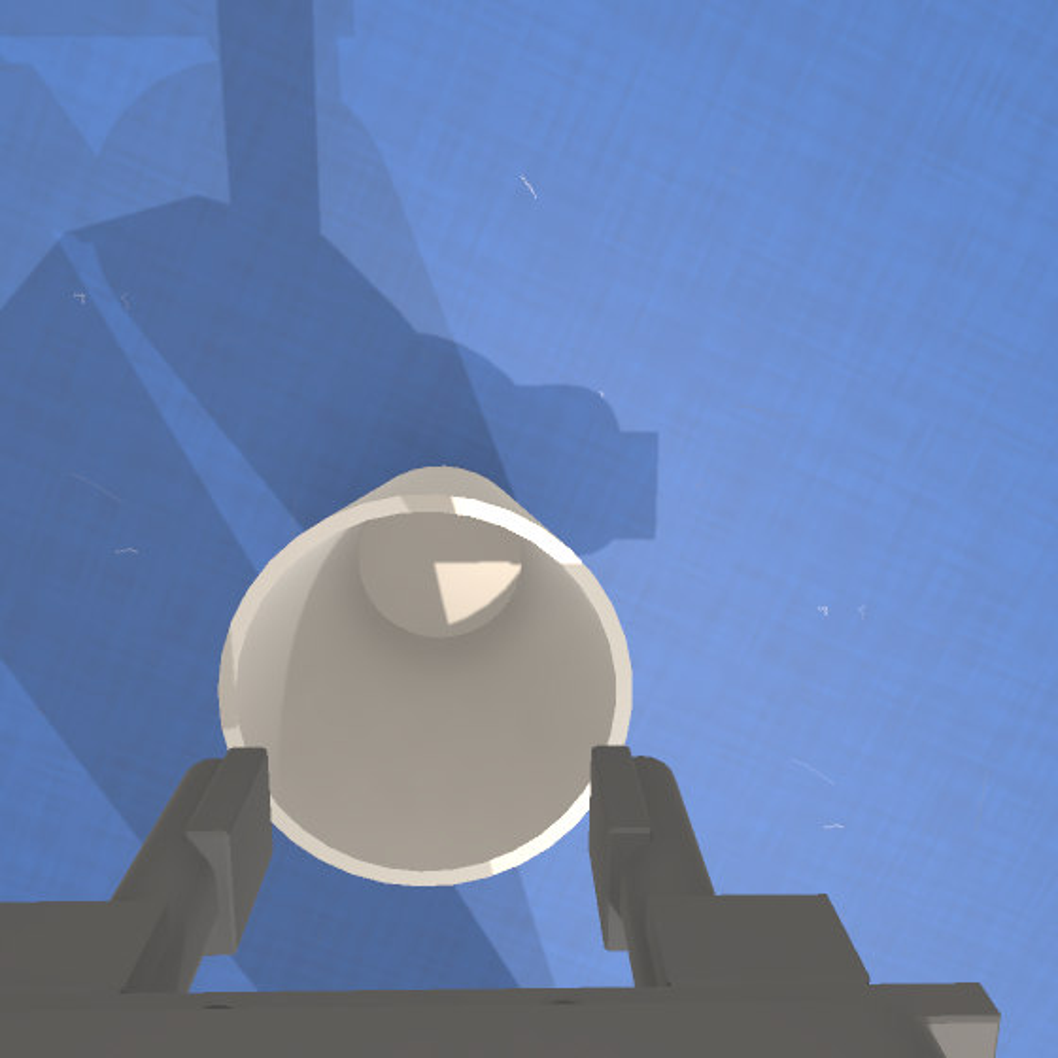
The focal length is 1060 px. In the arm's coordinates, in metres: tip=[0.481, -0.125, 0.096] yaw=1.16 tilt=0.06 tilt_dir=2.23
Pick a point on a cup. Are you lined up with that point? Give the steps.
Cup: at (426, 682)
Spot straight below the gripper: (444, 595)
Error right in the image ≈ -0.004 m
Error up in the image ≈ -0.015 m
Image right, in the arm's axes = (cos(yaw), sin(yaw)) = (cos(1.16), sin(1.16)) = (0.399, 0.917)
Image up, in the arm's axes = (-sin(yaw), cos(yaw)) = (-0.917, 0.399)
Move = error right × image right + error up × image up = -0.004 × (0.399, 0.917) + (-0.015) × (-0.917, 0.399) = (0.012, -0.010) m
Goal = tip + move = (0.481, -0.125) + (0.012, -0.010) = (0.493, -0.135) m
Distance to move = √(0.012² + (-0.010)²) = 0.016 m
Lined up (within 0.02 m)? 0.016 < 0.02, so yes
